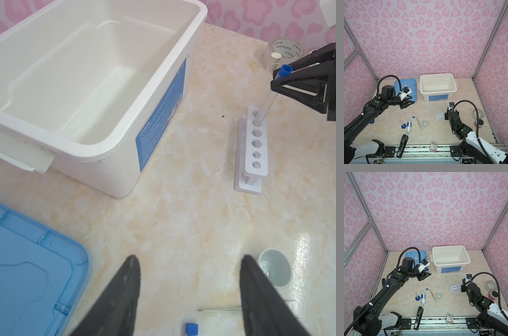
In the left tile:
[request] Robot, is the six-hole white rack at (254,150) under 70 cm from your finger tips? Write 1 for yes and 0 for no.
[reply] 1
